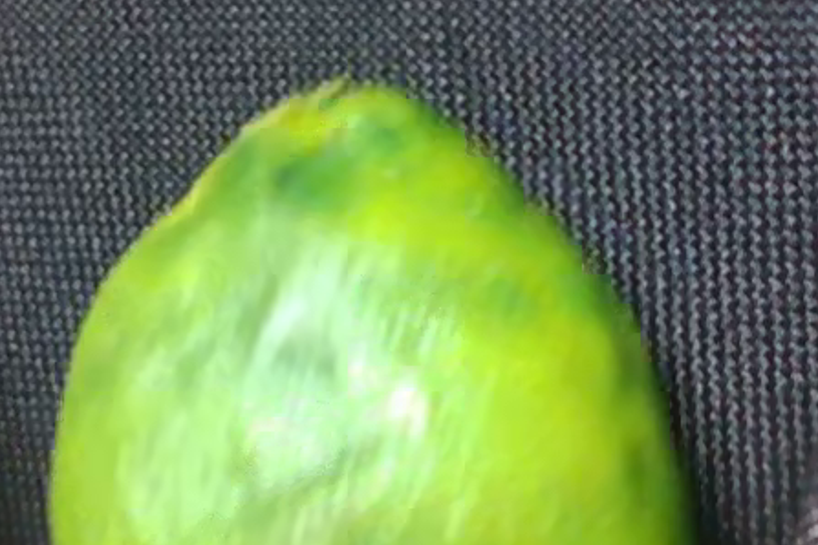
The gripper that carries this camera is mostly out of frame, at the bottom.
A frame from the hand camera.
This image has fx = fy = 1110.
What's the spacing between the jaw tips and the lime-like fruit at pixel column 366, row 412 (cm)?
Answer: 3.4 cm
